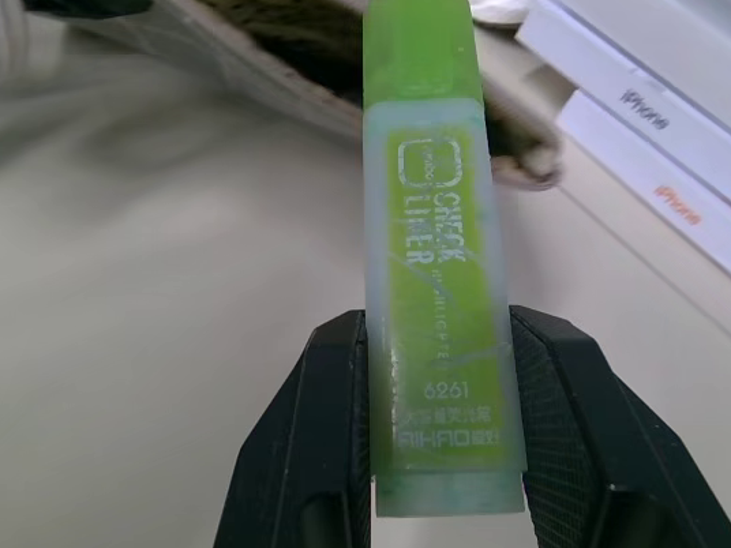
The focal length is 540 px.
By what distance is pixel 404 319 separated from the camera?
84 mm

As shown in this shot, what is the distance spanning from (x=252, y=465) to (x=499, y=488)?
3.5 centimetres

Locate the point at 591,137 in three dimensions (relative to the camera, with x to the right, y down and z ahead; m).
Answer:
(0.134, -0.081, 0.319)

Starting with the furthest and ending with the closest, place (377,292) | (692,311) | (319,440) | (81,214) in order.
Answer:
1. (692,311)
2. (81,214)
3. (377,292)
4. (319,440)

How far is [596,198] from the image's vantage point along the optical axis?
11.82 inches

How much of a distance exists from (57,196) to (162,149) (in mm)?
45

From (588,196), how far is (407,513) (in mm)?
263

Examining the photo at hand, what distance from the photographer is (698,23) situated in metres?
0.269

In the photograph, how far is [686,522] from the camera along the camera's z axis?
0.175ft

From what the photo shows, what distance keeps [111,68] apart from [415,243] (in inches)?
8.19

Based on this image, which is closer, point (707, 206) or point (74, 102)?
point (74, 102)

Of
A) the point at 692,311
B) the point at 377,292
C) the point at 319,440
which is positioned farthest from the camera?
the point at 692,311

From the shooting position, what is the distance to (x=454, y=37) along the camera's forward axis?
107 millimetres

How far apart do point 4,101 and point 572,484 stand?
23.7 cm

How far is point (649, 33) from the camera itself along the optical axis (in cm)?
28.4

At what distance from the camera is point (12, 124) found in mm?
206

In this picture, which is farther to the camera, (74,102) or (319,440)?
(74,102)

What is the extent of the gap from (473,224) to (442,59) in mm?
37

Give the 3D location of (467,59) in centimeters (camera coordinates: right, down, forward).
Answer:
(2.0, -4.1, 10.5)

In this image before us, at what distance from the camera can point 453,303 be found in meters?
0.084

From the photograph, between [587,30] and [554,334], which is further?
[587,30]

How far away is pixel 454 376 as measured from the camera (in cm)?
7.9

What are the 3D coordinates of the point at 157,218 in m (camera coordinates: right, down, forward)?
(-0.076, -0.020, 0.201)
